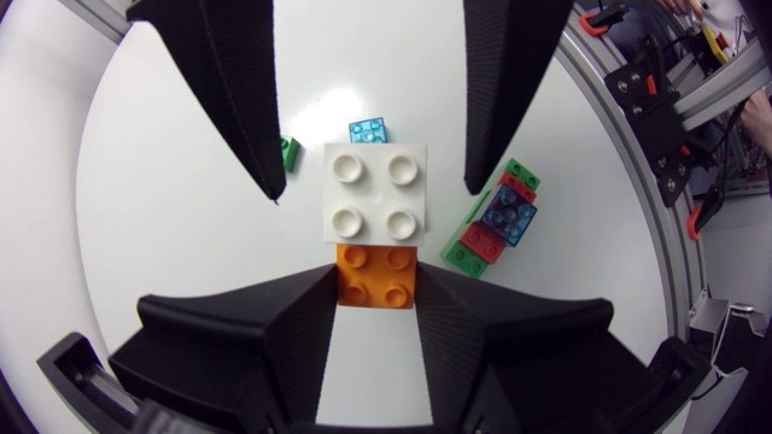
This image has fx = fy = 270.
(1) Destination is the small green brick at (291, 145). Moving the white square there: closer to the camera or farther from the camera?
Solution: Farther
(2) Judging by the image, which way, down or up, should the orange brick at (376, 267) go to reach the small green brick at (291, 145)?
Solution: Up
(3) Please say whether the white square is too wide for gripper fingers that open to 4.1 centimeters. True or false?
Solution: False
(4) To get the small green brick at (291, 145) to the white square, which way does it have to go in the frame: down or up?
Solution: Down
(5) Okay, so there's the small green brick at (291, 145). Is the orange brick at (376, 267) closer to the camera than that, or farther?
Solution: Closer
